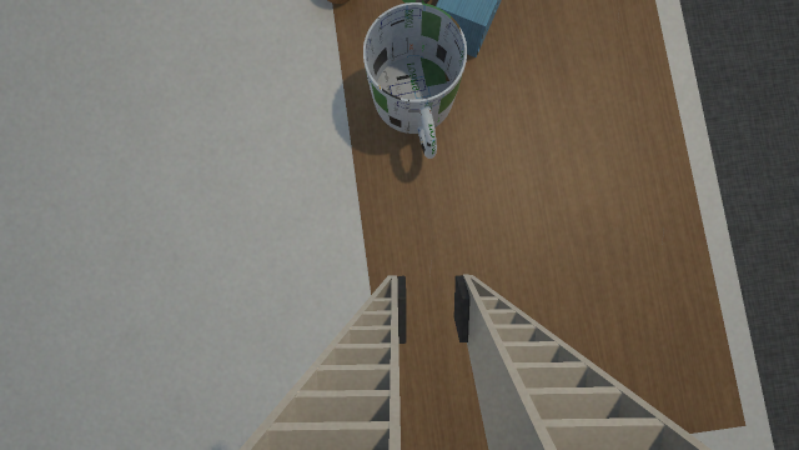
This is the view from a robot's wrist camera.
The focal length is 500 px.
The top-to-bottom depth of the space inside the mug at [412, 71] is 9.3 centimetres.
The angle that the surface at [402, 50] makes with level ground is 87 deg.
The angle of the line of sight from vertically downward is 7 deg.
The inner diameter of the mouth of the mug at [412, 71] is 8.3 centimetres.
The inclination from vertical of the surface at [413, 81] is 90 deg.
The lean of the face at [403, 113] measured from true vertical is 1 deg.
